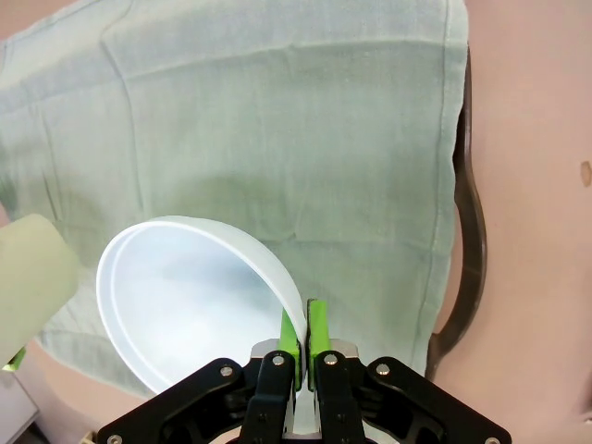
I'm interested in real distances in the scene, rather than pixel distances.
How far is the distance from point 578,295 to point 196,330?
250 mm

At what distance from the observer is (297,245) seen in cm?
19.5

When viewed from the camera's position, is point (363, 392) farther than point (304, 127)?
No

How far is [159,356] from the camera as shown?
0.562ft

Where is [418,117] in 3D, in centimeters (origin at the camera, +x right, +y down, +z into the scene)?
(5.8, -5.4, 14.8)

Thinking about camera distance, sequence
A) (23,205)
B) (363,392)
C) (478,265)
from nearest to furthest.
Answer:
(363,392) < (478,265) < (23,205)

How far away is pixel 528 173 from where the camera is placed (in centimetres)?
15.8

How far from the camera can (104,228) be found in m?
0.229

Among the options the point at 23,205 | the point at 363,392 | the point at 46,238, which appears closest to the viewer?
the point at 363,392

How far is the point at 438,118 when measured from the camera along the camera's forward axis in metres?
0.143

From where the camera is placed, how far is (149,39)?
0.525 feet

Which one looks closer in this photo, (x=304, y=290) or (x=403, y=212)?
(x=403, y=212)

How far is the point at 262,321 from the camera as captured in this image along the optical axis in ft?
0.556

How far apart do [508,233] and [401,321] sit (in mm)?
83

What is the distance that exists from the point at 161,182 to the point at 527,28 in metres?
0.242

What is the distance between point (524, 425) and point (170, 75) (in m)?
0.389

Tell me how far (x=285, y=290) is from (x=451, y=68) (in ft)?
0.403

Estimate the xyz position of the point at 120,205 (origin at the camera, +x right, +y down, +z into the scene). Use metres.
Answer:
(-0.128, -0.017, 0.220)

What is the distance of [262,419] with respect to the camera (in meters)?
0.078

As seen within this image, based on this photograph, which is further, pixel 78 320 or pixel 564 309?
pixel 78 320

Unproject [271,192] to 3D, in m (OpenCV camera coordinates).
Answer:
(-0.015, -0.021, 0.189)

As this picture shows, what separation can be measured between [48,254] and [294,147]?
0.527 feet

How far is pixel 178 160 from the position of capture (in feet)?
0.644
